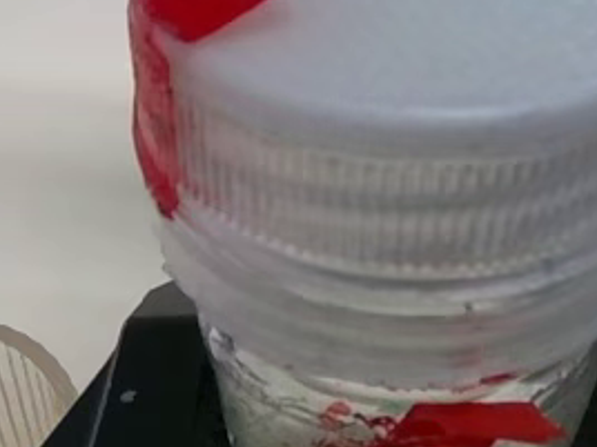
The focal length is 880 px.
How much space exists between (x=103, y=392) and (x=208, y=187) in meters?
0.02

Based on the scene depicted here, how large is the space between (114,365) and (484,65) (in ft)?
0.12

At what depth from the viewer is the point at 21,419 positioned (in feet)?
0.59

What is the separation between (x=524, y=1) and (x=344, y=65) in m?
0.01

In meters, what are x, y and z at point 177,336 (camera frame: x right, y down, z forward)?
(-0.010, 0.009, 0.070)

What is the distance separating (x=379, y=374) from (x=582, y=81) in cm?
2.3

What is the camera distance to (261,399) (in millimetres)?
64

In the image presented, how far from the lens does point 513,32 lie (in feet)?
0.18

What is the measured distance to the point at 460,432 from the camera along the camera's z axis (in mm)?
61

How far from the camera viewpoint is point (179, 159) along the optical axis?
57mm

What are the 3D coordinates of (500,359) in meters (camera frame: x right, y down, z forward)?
(0.013, 0.009, 0.058)

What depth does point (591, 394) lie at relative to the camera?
0.229ft

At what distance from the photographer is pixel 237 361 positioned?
0.06 m

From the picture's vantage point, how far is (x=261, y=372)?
6.2 centimetres

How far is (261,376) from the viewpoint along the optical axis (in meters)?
0.06

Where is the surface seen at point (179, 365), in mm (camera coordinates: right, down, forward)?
(-9, 11, 67)

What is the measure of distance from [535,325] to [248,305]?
19 millimetres
